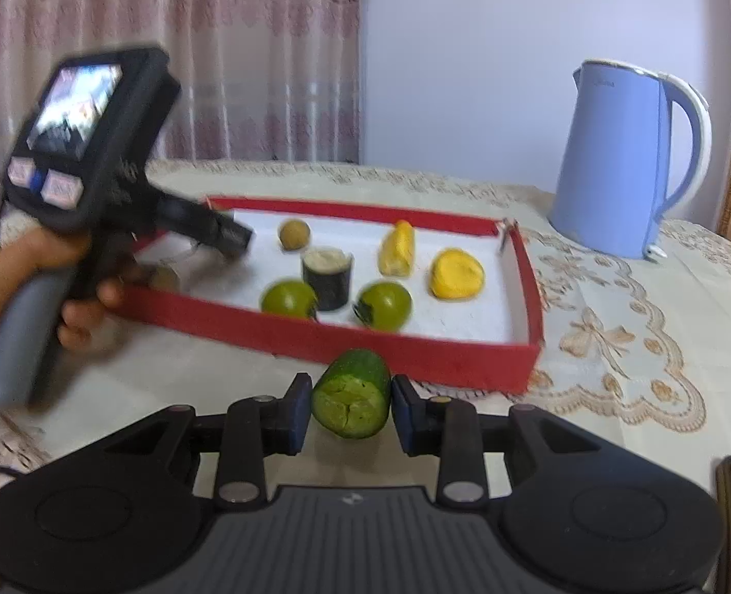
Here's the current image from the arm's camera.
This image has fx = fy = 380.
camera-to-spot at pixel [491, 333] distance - 24.2cm
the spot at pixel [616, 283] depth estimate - 31.6cm
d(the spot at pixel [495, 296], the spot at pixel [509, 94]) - 95.9cm
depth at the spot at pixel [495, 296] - 28.1cm
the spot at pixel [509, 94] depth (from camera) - 95.9cm
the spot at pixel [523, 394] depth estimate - 19.5cm
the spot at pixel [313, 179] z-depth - 56.8cm
